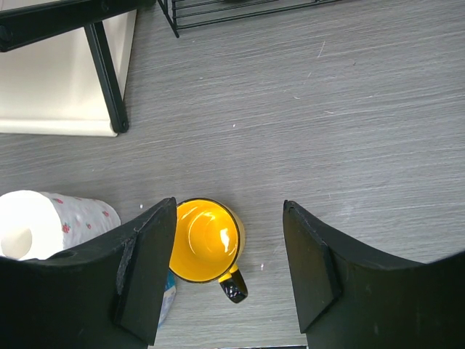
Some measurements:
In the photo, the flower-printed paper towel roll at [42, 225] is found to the left of the gripper.
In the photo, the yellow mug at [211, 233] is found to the left of the gripper.
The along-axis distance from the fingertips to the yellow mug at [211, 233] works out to 9.6 cm.
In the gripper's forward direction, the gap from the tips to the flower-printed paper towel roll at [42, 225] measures 6.3 cm.
